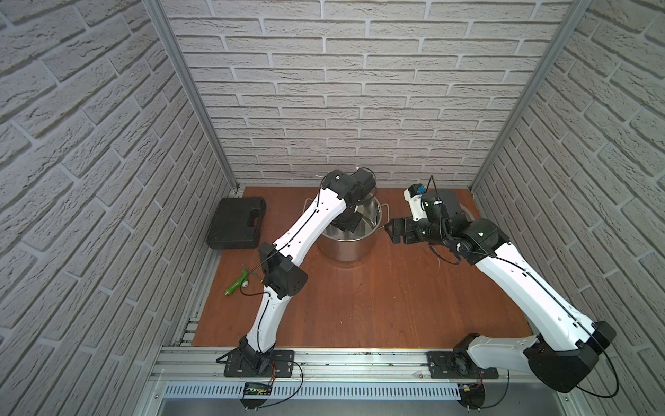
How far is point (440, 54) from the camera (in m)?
0.815
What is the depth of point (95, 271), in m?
0.557
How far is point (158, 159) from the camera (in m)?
0.744
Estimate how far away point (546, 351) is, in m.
0.448
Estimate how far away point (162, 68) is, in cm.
76.8
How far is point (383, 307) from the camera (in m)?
0.868
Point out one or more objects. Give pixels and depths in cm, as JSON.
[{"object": "right controller board", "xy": [472, 395], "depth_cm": 71.1}, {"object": "black plastic tool case", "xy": [237, 222], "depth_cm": 102.0}, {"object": "white vented cable duct", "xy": [170, 391], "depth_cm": 71.1}, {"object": "green plastic hose nozzle", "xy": [238, 282], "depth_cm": 89.6}, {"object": "aluminium front rail", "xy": [311, 365], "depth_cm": 77.0}, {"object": "left controller board with display", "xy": [249, 388], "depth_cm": 73.5}]
